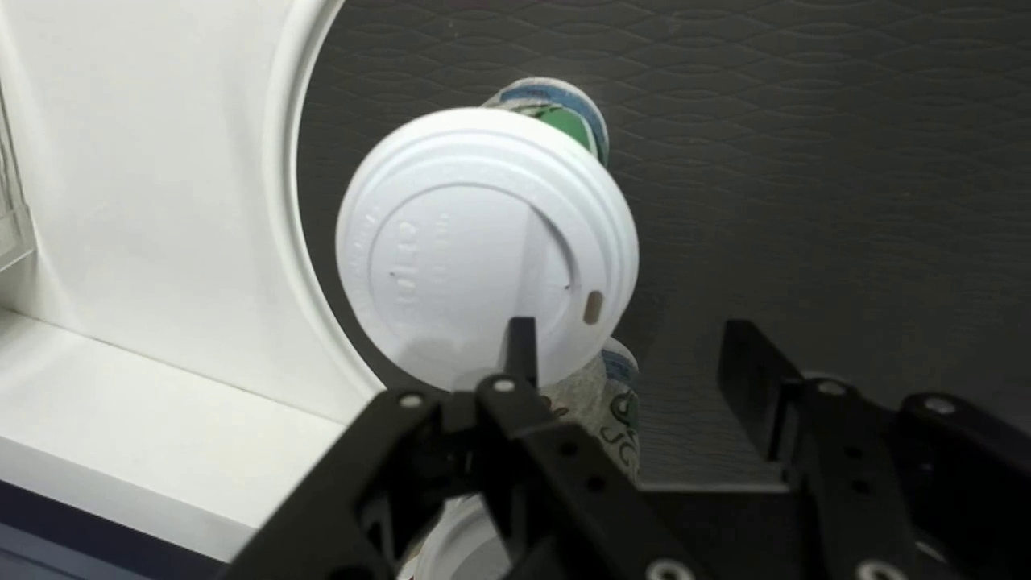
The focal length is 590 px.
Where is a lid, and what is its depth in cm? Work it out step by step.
Location: (467, 258)
Edges: (336, 254), (637, 241)
Span in the image = sqrt((637 - 336)^2 + (254 - 241)^2) = 301 px
Actual span ≈ 8.8 cm
Distance from the camera = focal length * actual span / span in the image = 590 * 8.8 / 301 = 17.2 cm
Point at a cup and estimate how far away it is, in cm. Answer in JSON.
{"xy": [556, 109], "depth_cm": 22.2}
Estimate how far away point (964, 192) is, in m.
0.24
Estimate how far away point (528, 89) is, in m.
0.24
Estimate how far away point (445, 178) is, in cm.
15.2
